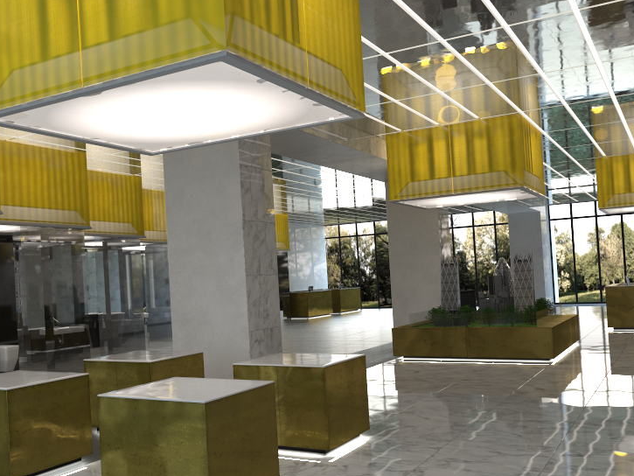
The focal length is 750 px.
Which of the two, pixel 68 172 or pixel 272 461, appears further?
pixel 68 172

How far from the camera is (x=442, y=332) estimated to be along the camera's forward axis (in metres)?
20.7

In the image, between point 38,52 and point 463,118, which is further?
point 463,118

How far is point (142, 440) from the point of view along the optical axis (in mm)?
7194

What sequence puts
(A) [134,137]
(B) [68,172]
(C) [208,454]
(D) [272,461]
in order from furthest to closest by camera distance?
(B) [68,172]
(A) [134,137]
(D) [272,461]
(C) [208,454]

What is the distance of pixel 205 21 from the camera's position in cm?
636

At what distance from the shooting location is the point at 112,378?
10.9 meters

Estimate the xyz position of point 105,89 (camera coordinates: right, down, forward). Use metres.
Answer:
(-1.92, -1.41, 6.84)

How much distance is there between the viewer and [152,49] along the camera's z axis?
6.55 metres

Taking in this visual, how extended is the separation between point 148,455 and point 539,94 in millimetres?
13481

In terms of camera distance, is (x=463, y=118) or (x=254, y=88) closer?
(x=254, y=88)

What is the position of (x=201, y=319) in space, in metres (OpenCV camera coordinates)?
(-2.08, 1.52, 13.90)

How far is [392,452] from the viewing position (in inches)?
396

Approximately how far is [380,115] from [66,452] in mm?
11875

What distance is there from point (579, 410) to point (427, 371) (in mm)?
5491

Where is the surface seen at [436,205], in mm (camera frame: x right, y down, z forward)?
(3198, -898, 23106)

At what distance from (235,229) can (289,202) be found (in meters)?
23.2

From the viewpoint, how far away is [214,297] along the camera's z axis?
13.8m

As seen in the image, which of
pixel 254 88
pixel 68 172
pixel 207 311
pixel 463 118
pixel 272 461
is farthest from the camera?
pixel 463 118

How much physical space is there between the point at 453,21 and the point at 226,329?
6121mm

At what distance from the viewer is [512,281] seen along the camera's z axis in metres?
24.3

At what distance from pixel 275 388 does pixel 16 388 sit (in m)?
3.45

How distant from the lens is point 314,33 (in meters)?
8.12
